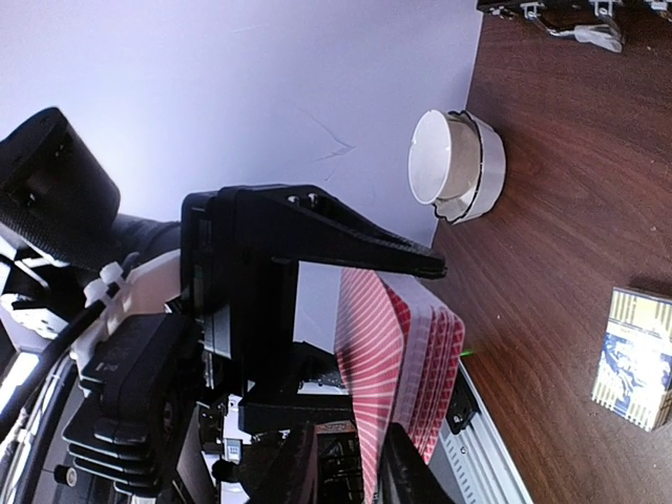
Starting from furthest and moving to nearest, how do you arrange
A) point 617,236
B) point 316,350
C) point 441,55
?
point 441,55 > point 617,236 > point 316,350

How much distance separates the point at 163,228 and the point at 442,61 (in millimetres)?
471

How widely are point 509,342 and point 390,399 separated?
0.313 metres

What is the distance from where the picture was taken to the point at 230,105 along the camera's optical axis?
0.469 meters

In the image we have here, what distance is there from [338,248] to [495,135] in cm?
32.9

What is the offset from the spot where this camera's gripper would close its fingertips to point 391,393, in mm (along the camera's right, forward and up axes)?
(13, 9, 11)

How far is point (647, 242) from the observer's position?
0.638 ft

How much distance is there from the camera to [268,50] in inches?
17.16

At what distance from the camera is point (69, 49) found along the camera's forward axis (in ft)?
1.203

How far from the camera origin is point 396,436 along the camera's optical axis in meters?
0.082

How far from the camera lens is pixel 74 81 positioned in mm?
394

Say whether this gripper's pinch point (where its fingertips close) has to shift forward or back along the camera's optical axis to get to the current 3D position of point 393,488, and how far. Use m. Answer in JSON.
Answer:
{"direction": "back", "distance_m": 0.024}

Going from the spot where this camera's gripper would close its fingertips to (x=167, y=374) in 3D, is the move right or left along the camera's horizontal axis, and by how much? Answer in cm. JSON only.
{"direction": "left", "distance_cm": 4.6}

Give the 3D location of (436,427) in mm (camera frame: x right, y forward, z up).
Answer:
(30, 100, -56)

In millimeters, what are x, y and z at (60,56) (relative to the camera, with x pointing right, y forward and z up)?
(-426, 367, 293)

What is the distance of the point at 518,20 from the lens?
0.321 m

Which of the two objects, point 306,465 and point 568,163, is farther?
point 568,163

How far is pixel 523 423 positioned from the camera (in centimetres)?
31.3

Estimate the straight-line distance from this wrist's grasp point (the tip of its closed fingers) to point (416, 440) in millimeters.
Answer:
25

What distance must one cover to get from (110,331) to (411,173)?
428 mm

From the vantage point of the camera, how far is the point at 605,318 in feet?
0.758

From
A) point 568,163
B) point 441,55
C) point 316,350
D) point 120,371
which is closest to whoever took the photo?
point 120,371

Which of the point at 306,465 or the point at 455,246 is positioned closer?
the point at 306,465

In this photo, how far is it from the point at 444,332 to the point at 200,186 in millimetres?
511

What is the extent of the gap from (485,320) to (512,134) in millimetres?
223

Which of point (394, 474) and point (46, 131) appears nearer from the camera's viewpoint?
point (394, 474)

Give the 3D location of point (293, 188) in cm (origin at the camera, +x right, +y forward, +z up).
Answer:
(-2.0, 15.1, 2.6)
